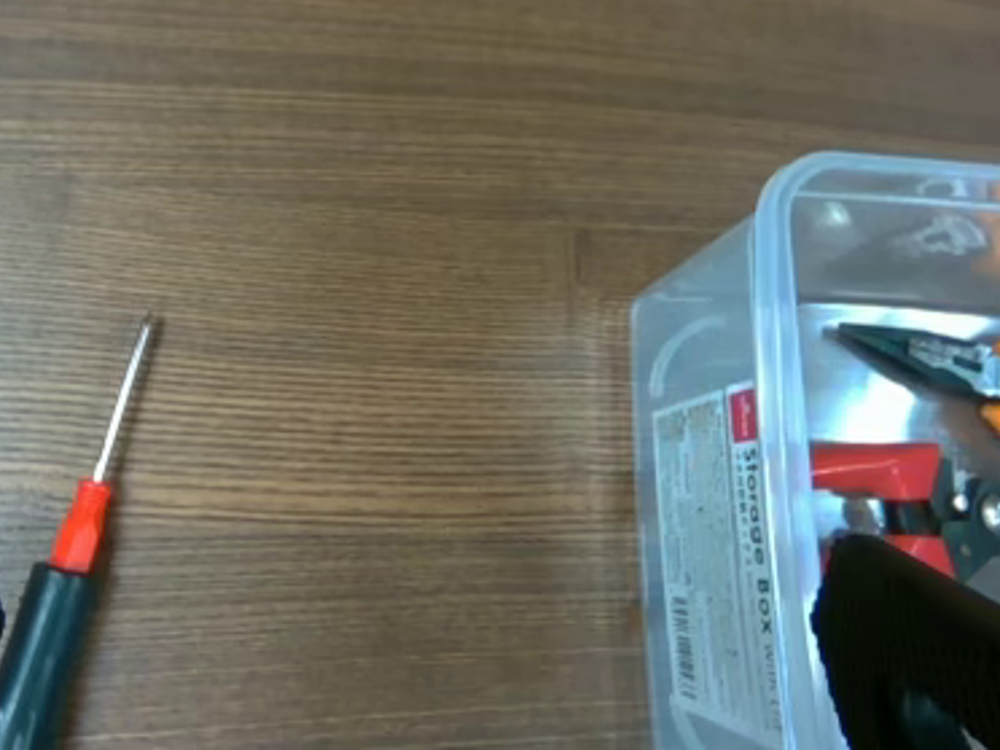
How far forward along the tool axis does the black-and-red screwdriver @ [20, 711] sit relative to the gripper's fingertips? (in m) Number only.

0.074

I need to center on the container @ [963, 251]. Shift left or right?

right

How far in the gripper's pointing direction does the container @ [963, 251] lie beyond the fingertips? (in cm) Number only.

16.5

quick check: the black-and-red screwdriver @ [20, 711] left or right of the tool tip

left

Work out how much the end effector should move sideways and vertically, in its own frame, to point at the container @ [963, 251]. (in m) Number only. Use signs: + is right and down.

(0.165, 0.037)

